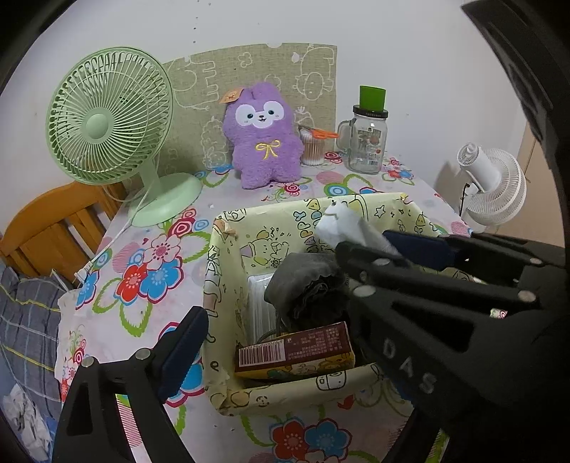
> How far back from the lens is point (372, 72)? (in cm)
37.1 cm
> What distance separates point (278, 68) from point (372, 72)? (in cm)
23.1 cm
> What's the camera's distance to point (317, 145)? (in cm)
42.3 cm
